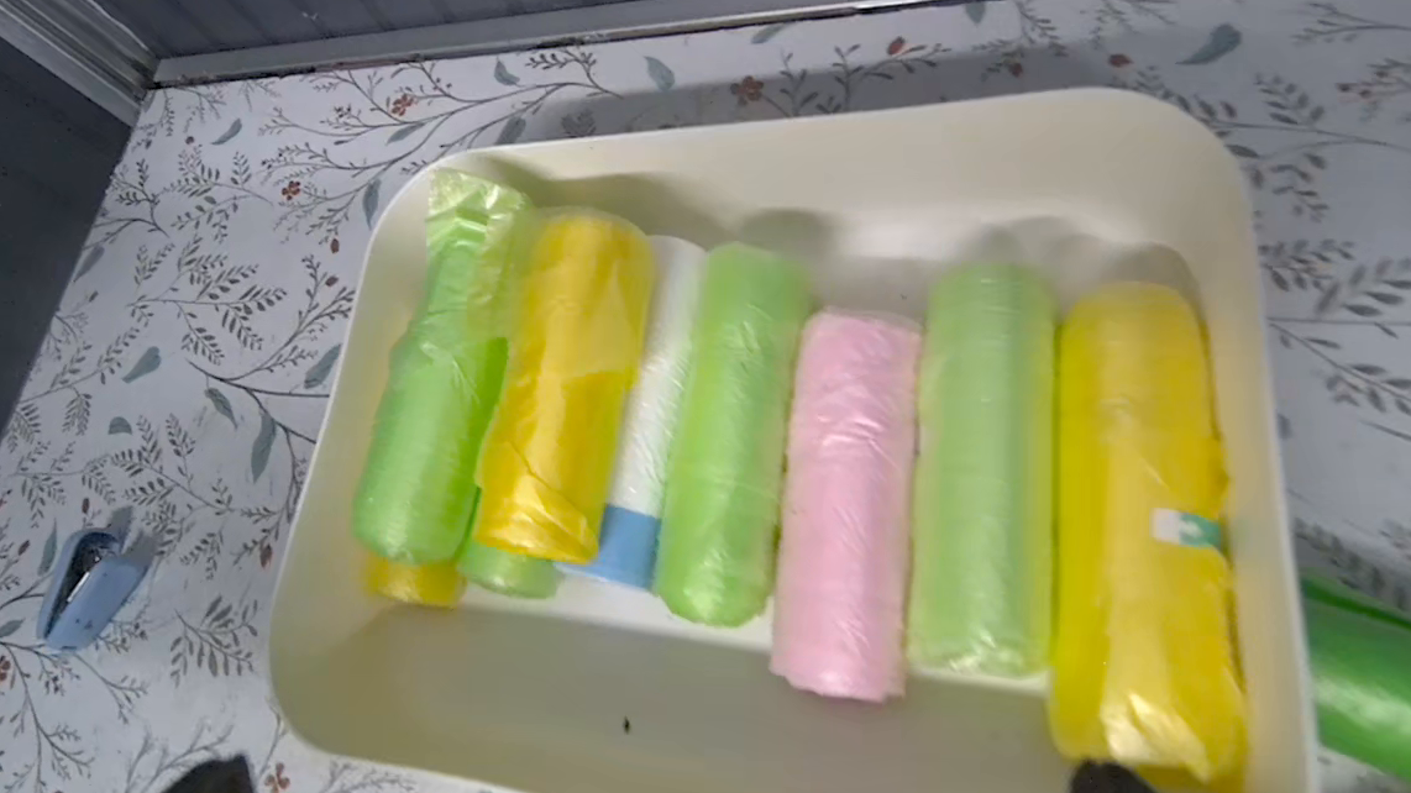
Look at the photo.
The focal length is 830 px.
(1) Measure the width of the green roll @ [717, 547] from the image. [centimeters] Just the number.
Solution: 4.5
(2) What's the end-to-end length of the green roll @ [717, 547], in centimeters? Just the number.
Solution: 14.3
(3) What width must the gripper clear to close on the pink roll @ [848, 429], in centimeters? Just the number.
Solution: 4.7
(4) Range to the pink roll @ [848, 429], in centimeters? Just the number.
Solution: 32.1
